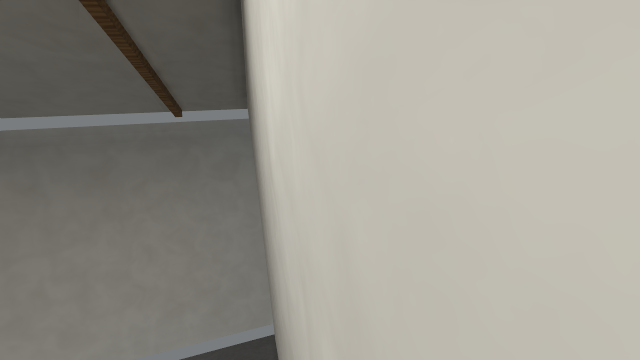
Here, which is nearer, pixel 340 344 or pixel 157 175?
pixel 340 344

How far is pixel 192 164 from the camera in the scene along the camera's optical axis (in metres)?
4.570

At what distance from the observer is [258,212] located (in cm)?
474.8

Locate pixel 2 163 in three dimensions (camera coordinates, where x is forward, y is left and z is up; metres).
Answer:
(3.910, 4.842, 0.252)

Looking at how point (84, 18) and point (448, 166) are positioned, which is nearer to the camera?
point (448, 166)

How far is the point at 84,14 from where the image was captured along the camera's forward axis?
2.043 metres

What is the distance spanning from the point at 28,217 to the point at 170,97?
3005 mm

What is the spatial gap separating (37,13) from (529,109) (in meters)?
3.193

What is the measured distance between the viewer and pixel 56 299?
12.693 ft

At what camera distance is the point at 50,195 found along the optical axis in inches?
157.79

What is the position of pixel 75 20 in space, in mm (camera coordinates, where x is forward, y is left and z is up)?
(2087, 1990, 1298)

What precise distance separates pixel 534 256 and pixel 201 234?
16.275 feet

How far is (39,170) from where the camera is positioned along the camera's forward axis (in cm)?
401.2

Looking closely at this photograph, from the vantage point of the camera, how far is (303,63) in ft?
1.172

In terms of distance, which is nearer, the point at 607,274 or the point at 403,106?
the point at 607,274

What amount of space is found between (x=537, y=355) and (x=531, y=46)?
10.4 cm

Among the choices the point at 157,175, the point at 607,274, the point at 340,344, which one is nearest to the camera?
the point at 607,274

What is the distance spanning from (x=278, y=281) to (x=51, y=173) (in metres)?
4.796

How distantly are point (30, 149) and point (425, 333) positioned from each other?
237.57 inches

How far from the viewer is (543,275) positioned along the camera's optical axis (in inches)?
3.32

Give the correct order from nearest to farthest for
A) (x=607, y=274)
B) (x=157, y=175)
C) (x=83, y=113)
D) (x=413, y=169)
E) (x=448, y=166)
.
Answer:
(x=607, y=274)
(x=448, y=166)
(x=413, y=169)
(x=83, y=113)
(x=157, y=175)

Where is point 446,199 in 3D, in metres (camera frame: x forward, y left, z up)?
(0.123, -0.061, -0.009)

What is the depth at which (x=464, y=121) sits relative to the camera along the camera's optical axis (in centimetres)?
10.8
